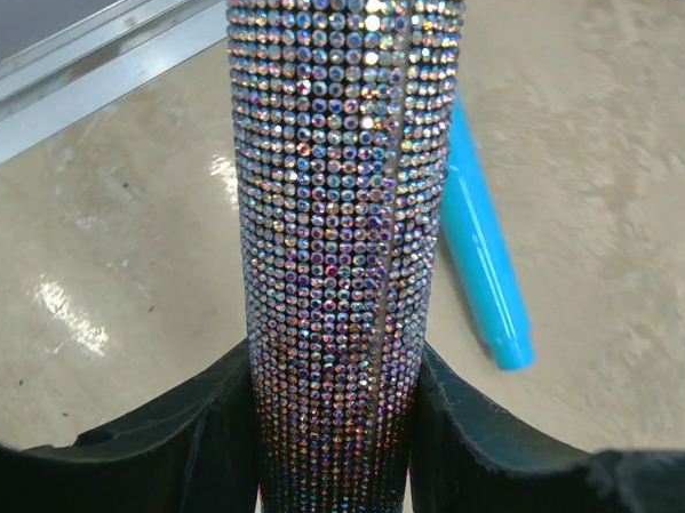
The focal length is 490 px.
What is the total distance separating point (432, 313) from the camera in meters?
0.306

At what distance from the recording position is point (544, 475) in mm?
32

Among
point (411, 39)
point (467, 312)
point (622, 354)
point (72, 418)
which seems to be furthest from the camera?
point (622, 354)

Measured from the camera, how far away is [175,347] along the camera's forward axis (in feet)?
0.919

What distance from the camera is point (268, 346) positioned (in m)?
0.092

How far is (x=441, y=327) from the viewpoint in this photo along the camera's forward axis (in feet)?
1.010

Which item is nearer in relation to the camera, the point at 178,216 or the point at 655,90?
the point at 178,216

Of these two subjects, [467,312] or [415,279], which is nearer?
[415,279]

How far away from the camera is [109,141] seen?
272 millimetres

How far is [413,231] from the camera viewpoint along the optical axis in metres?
0.081

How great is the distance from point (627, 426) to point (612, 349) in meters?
0.058

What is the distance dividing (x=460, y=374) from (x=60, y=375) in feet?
0.761

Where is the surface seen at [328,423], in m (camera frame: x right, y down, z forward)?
(-0.003, 0.032, 0.093)

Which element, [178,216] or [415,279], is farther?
[178,216]

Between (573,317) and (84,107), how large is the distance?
1.072ft

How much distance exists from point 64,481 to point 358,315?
56 millimetres

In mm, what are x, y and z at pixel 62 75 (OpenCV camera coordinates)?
(-157, -101, 282)

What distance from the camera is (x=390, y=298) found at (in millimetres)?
84

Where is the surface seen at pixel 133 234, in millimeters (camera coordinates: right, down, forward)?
(-115, -12, 275)

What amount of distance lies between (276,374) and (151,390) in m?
0.215

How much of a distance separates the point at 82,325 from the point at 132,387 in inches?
1.71

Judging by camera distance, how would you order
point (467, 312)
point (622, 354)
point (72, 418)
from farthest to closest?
point (622, 354) > point (467, 312) > point (72, 418)

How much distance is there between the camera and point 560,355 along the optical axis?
1.063 ft
